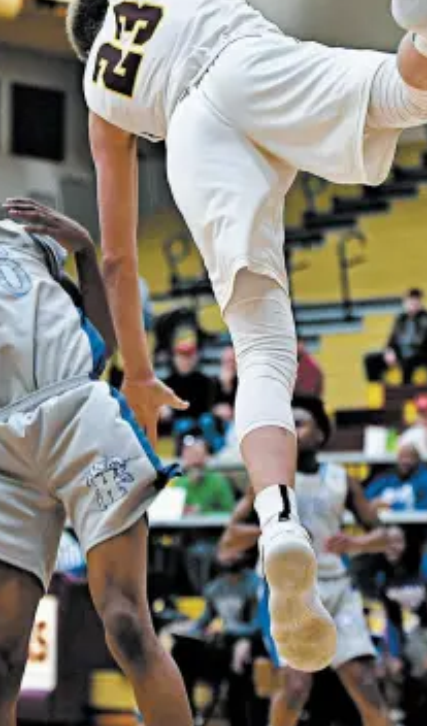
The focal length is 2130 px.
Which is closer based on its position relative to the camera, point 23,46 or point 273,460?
point 273,460

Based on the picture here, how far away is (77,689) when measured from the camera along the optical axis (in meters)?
18.2

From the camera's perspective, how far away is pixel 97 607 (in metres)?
4.15

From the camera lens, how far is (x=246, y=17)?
415cm

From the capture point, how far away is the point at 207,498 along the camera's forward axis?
1553 centimetres

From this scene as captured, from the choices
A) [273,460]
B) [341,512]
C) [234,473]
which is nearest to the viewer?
[273,460]

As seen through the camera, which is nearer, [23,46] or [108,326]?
[108,326]

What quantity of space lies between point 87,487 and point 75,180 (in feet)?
5.62

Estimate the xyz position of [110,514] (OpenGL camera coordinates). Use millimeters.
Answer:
(-200, -294, -4139)

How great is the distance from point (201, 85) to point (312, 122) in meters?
0.27

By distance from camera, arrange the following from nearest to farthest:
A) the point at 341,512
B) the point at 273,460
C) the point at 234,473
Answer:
the point at 273,460, the point at 341,512, the point at 234,473

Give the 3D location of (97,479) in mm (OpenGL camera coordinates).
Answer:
(-225, -227, -4165)

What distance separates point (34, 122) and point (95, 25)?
20.4 feet

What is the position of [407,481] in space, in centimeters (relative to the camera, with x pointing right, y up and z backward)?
(157, -96, -1740)

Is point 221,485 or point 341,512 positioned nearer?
point 341,512

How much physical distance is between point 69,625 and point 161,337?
4.17 m

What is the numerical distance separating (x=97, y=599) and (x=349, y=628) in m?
8.05

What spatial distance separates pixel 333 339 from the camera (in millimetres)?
21591

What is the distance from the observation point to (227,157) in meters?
4.00

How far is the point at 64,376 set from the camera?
4.30 m

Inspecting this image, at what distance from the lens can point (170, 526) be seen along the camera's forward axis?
16897mm

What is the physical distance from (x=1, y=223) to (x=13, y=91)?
9.78 m

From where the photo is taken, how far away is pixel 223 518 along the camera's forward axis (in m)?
14.6
